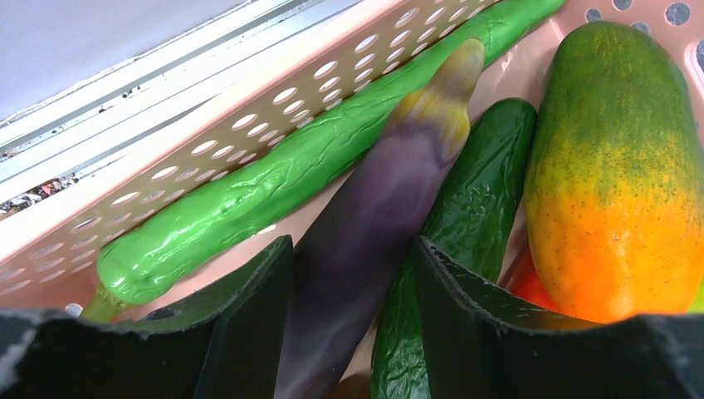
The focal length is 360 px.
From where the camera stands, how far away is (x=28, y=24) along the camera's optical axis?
0.553 ft

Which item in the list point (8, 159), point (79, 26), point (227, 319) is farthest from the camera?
point (8, 159)

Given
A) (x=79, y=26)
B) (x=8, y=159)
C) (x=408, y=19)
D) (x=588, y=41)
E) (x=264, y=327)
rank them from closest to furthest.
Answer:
(x=264, y=327)
(x=408, y=19)
(x=588, y=41)
(x=79, y=26)
(x=8, y=159)

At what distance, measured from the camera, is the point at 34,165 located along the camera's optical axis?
208mm

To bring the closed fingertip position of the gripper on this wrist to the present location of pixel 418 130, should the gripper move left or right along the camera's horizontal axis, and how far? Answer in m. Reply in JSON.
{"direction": "right", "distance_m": 0.024}

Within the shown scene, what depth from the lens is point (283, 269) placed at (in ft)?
0.403

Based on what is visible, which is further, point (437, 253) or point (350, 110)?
point (350, 110)

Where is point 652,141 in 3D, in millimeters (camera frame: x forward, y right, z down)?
(120, 100, -20)

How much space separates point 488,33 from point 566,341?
5.75 inches

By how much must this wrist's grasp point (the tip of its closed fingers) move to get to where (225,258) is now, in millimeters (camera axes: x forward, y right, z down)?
(25, -62, 10)

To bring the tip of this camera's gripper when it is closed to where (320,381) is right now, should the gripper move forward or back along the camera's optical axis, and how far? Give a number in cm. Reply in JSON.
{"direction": "back", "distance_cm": 1.9}

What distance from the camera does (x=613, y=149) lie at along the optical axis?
0.397ft

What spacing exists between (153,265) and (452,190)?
0.407ft

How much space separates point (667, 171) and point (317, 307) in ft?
0.417

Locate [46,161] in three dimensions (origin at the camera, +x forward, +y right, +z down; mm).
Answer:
(211, -186, -23)

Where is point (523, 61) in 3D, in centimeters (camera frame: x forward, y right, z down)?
(18.1, 8.4, -7.1)

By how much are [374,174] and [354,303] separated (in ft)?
0.158

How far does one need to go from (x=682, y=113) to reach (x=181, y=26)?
0.805 feet

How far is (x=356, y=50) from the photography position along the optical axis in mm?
117

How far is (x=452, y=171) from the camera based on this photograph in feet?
0.496

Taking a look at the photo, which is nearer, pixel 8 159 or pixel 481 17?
pixel 481 17

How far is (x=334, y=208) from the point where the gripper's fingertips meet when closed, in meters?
0.020

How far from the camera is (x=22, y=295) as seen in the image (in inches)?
5.44

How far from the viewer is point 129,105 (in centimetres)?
21.9

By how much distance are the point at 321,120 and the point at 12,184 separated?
18.6cm

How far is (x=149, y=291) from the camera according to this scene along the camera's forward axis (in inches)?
5.80
